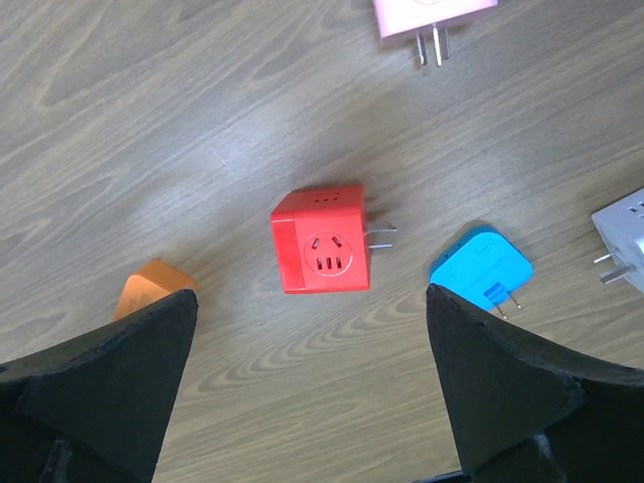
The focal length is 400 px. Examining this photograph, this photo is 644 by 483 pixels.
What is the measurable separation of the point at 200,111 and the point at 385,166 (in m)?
0.144

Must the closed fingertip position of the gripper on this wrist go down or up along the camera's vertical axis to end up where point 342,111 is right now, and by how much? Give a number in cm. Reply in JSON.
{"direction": "up", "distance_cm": 11.4}

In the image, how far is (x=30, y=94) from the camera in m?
0.304

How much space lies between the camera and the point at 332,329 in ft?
1.146

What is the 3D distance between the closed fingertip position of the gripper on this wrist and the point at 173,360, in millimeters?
52

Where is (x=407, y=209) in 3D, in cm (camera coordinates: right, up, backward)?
(6.3, 2.6, -30.4)

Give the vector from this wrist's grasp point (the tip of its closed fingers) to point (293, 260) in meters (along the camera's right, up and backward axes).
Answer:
(-0.015, 0.009, -0.115)

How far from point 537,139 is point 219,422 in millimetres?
383

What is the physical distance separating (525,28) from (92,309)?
41.9 centimetres

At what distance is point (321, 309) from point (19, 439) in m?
0.285

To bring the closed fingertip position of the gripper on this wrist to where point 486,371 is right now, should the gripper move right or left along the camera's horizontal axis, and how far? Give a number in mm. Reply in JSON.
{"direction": "right", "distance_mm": 44}

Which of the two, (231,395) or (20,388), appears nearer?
(20,388)

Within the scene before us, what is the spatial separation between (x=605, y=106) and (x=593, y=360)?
25.5cm

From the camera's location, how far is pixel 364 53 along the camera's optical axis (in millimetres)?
268

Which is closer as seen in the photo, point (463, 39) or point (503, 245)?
point (463, 39)

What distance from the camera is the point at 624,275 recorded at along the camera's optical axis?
0.861 feet

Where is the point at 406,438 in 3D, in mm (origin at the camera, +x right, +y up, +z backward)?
(80, -188, -384)

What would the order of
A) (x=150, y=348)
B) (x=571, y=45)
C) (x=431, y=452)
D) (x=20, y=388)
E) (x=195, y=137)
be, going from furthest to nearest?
1. (x=431, y=452)
2. (x=195, y=137)
3. (x=571, y=45)
4. (x=150, y=348)
5. (x=20, y=388)

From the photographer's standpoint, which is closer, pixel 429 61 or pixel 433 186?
pixel 429 61

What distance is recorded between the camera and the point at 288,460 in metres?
0.412

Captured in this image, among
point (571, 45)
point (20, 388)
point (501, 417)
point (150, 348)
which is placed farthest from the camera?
point (571, 45)

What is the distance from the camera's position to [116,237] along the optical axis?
0.341 metres

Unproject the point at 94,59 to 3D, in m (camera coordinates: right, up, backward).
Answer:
(-0.170, 0.136, -0.290)

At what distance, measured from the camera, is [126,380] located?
9.7 centimetres

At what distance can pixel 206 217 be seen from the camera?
0.325 meters

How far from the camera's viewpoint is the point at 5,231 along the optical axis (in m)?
0.352

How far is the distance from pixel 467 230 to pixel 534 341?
0.736 feet
